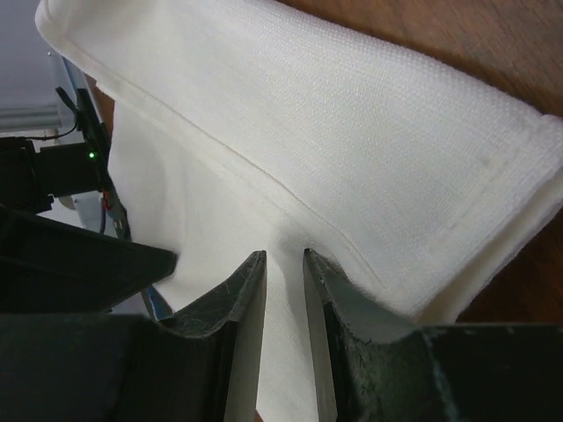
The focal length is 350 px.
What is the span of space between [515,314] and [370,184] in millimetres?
52

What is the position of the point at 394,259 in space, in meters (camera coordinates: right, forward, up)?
(0.032, 0.105, -0.013)

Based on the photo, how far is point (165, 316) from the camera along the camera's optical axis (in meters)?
0.404

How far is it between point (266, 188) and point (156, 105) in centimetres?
11.0

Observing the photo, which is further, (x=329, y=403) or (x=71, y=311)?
(x=71, y=311)

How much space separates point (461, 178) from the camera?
0.084m

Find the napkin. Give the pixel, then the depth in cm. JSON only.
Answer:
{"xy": [352, 113], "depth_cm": 10.6}

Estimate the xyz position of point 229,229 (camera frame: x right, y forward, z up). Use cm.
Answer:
(-3.3, 19.0, -0.7)

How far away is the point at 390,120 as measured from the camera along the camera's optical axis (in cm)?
9.6

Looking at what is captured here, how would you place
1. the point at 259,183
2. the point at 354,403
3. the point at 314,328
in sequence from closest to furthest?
1. the point at 354,403
2. the point at 314,328
3. the point at 259,183

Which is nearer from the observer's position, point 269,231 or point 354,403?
point 354,403

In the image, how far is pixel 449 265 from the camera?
0.292 ft

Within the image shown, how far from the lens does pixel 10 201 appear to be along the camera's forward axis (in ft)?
1.197

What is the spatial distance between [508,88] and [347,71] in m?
0.043

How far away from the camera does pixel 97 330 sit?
0.110ft

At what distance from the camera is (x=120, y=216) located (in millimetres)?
432

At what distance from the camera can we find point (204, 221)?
214mm

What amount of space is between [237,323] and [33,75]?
760 mm
